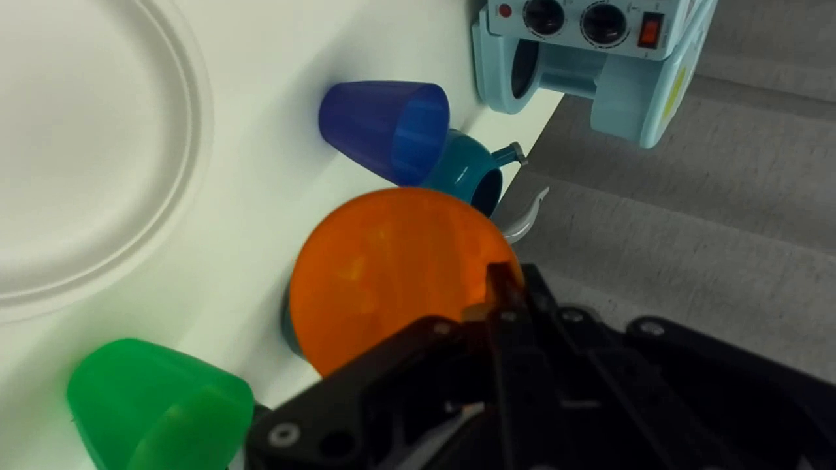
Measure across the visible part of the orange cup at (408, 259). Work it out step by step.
True span ~ 8.1 cm
Edges: (290, 307), (493, 225)
Span in pixels = sqrt((493 - 290)**2 + (307 - 225)**2) = 219 px
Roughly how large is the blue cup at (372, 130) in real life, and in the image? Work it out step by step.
True span ~ 9.9 cm
Edges: (320, 127), (445, 136)
Span in pixels = sqrt((445 - 320)**2 + (136 - 127)**2) = 125 px
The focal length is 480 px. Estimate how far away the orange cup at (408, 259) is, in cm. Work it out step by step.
Depth = focal length * true span / span in pixels = 480 * 8.1 / 219 = 17.8 cm
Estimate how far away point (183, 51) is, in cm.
24.8
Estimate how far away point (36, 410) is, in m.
0.262
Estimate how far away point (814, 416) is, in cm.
9.1
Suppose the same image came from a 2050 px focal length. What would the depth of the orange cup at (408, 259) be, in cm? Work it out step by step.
Depth = focal length * true span / span in pixels = 2050 * 8.1 / 219 = 75.8 cm
